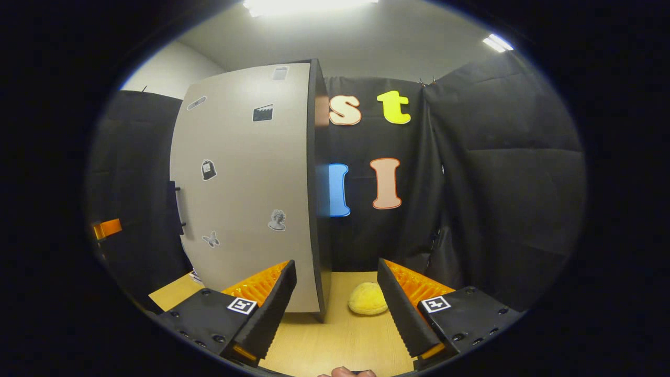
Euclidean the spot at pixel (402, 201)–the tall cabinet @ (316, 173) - 0.659m
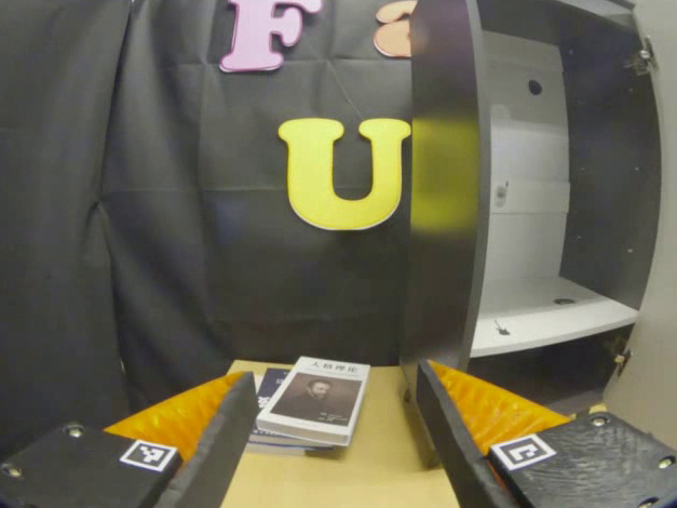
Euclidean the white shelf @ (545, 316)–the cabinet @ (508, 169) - 0.363m
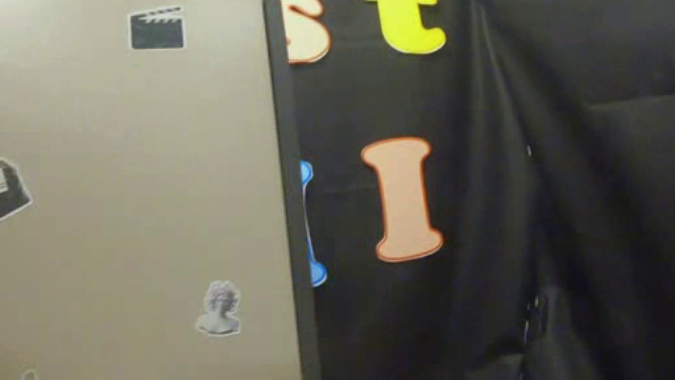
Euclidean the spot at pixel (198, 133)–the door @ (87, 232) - 0.120m
